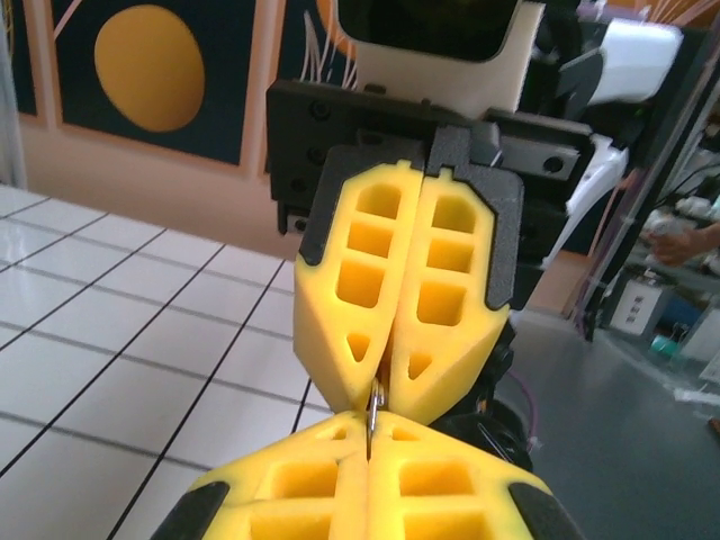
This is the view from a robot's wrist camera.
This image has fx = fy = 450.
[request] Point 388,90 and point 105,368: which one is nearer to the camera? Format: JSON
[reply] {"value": "point 388,90"}
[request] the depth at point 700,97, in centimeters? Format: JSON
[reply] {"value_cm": 57.3}
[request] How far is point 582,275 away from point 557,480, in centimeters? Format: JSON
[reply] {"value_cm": 38.8}
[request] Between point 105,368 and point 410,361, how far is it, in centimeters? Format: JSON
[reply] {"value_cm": 43.9}
